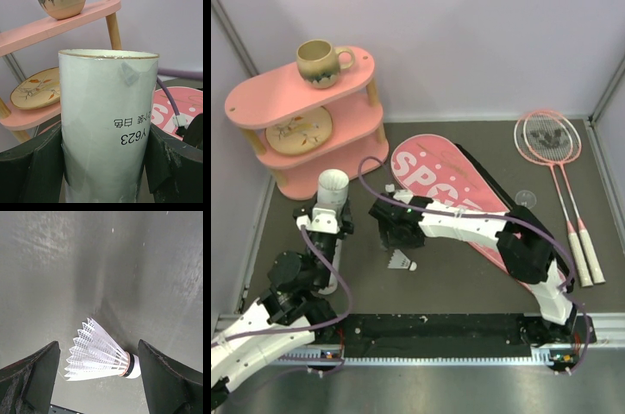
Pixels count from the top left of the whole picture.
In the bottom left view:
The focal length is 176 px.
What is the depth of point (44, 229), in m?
0.156
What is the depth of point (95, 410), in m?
0.265
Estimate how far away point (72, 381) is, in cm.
24.4
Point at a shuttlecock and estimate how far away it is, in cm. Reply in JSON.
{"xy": [98, 361], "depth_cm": 18.0}
